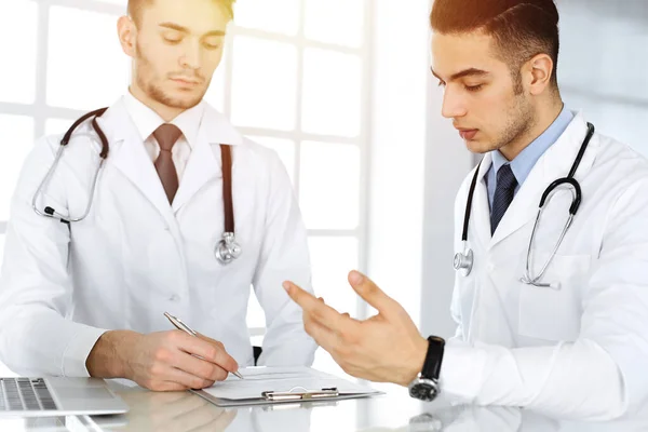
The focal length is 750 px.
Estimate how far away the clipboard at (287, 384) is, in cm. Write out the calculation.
Opposite edges: (195, 393), (365, 384)
Actual size ≈ 24.3 cm
Size in pixels = √((365 - 195)² + (393 - 384)²) = 170 px
Distance = focal length · actual size / size in pixels = 750 · 24.3 / 170 = 107.2 cm
